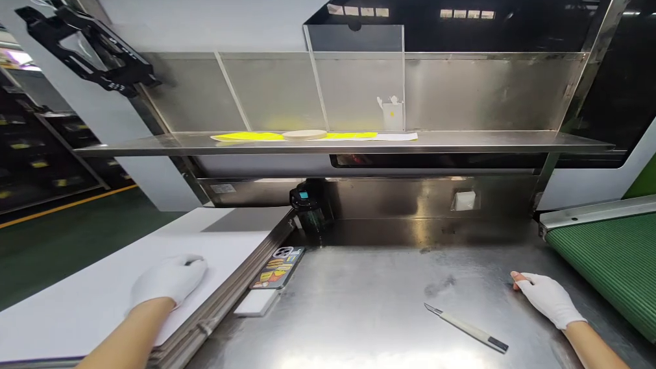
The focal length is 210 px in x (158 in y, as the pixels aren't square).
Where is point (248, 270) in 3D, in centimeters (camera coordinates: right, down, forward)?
(-17.4, 27.2, 61.1)

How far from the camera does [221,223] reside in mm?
3628

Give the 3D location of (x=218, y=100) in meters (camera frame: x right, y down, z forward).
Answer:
(-0.265, -0.294, 0.710)

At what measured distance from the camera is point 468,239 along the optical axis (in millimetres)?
600

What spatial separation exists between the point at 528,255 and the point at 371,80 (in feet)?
2.547

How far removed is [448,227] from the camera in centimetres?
64.4

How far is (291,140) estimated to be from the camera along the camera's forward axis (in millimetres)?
571

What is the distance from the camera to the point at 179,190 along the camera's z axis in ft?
3.223

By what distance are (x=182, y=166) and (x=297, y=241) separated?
1.579 feet

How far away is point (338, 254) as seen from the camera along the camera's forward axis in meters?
0.654

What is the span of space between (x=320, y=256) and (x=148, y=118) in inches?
27.04

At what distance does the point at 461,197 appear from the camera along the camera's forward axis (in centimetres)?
60.8

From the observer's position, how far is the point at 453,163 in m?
1.185

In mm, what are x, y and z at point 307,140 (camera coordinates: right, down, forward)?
(-42, -138, 559)

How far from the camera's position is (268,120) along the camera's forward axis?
693 mm
